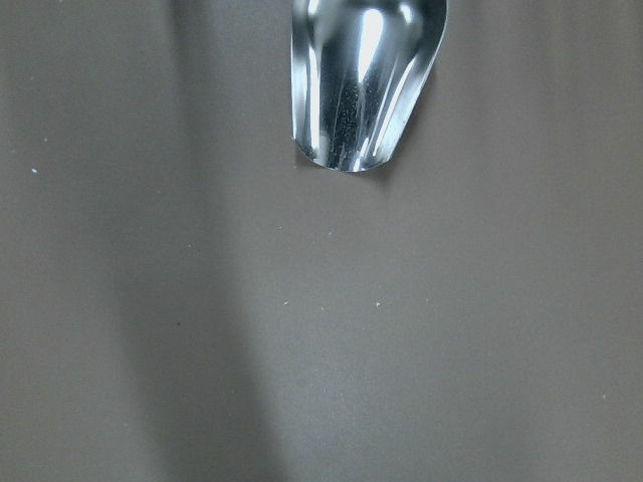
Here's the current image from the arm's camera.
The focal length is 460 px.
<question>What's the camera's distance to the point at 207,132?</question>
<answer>328 millimeters</answer>
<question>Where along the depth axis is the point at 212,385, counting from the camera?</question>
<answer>344 millimeters</answer>
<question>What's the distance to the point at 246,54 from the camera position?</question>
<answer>325 millimeters</answer>
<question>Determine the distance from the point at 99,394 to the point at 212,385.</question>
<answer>83 millimeters</answer>
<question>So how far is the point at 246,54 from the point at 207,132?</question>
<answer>60 millimeters</answer>
